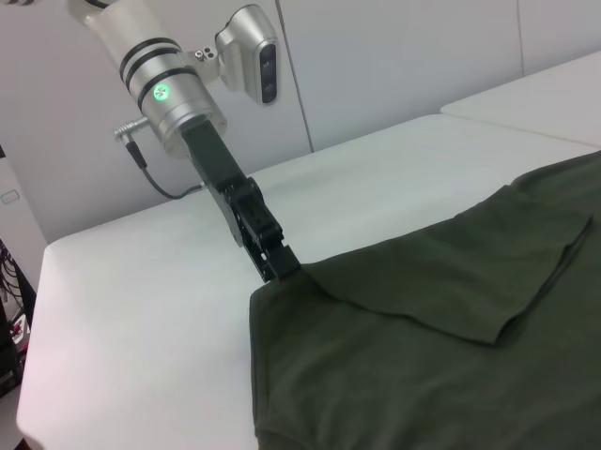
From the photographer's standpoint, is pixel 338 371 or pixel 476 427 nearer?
pixel 476 427

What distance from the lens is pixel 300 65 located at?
81.4 centimetres

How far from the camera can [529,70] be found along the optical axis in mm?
969

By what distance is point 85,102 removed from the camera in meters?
0.719

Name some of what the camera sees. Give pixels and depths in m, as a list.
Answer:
- white table [142, 310]: 0.505 m
- white wall [394, 56]: 0.866 m

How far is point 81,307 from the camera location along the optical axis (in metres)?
0.541

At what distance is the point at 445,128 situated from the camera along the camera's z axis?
2.607 ft

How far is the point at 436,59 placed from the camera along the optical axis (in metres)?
0.893

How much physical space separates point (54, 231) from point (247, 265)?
349 mm

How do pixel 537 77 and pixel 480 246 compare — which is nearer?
pixel 480 246

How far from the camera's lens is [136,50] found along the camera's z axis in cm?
48.9

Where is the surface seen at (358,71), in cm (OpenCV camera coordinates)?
(7.7, -23.1, 85.0)

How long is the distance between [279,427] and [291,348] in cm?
7.6

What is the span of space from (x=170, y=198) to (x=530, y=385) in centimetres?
58.9

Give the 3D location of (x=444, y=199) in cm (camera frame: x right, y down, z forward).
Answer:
(13.9, -2.7, 57.5)

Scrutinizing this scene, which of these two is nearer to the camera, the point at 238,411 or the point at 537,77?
the point at 238,411

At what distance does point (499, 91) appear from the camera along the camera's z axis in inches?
35.71

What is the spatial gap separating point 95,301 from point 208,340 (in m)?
0.167
